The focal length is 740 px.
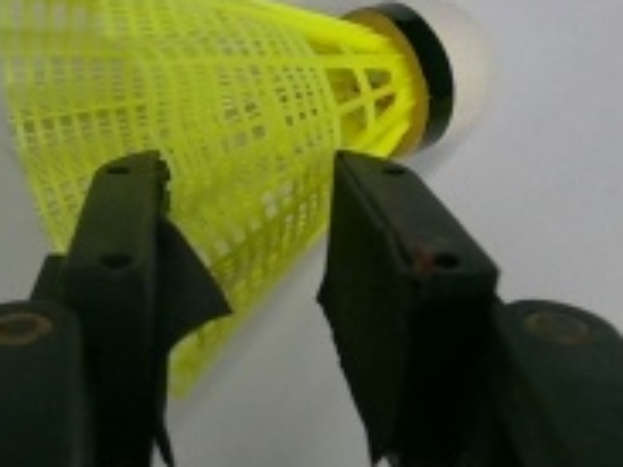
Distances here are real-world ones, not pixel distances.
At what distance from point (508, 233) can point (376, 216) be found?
7.5 cm

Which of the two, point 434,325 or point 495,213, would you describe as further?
point 495,213

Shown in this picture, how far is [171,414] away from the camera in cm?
13.9

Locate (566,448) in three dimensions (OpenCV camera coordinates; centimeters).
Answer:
(2.1, 1.8, 6.3)

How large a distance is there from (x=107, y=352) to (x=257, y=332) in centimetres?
7.1

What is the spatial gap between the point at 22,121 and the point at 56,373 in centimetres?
7.2

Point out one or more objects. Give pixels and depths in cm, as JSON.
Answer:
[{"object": "yellow shuttlecock", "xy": [212, 93], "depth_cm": 10.6}]

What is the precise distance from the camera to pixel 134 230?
0.273 feet

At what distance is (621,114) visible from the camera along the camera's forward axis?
168 mm

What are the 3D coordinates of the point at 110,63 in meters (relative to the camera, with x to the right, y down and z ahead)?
(-0.034, -0.028, 0.121)

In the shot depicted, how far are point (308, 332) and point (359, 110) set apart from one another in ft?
0.15

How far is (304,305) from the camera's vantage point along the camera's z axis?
0.482ft

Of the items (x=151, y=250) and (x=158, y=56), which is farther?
(x=158, y=56)

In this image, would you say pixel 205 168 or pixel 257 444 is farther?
pixel 257 444

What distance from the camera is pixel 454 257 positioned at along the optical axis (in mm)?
84

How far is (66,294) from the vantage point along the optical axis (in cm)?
7.4

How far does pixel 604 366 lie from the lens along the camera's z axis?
0.07m

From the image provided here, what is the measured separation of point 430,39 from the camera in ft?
0.43
